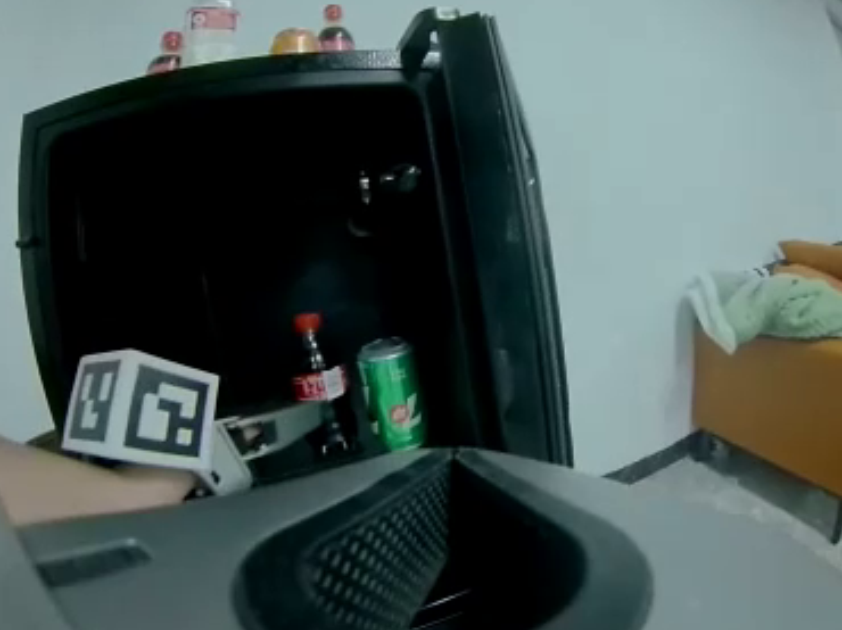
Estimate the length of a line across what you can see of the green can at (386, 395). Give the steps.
Physical size ≈ 5.7 cm
Edge pixels: (364, 399), (418, 390)
Size in the image = √((418 - 364)² + (399 - 390)²) = 55 px
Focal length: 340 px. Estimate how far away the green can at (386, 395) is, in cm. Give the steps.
Distance = focal length × physical size / size in the image = 340 × 5.7 / 55 = 35.2 cm
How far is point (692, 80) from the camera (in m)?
0.998
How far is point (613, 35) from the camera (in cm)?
90.9
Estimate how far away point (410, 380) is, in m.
0.343
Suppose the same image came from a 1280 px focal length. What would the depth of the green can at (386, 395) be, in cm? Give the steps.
Distance = focal length × physical size / size in the image = 1280 × 5.7 / 55 = 132.7 cm
